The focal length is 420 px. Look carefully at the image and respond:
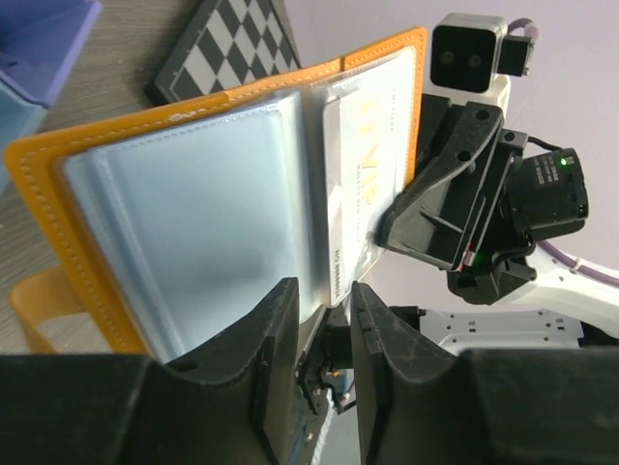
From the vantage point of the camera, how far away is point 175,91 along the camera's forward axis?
355 mm

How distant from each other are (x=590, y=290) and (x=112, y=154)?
0.46 metres

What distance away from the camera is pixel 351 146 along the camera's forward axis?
0.15 meters

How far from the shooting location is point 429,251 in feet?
0.80

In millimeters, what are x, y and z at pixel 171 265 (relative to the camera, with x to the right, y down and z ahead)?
(-35, 9, 108)

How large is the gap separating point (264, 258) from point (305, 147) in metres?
0.04

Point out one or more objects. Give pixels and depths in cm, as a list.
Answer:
- white credit card (367, 159): 16.4 cm

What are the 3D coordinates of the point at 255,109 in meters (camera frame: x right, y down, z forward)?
(-0.014, -0.032, 0.109)

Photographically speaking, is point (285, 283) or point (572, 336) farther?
point (572, 336)

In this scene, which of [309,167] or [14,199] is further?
[14,199]

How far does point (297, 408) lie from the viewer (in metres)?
0.50

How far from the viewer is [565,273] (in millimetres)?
397

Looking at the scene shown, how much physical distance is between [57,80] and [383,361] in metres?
0.19

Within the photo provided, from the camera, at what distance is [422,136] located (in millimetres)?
245

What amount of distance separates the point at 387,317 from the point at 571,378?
0.232 feet

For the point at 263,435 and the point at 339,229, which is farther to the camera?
the point at 339,229

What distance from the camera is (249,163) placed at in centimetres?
11.4

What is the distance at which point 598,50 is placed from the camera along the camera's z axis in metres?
0.62
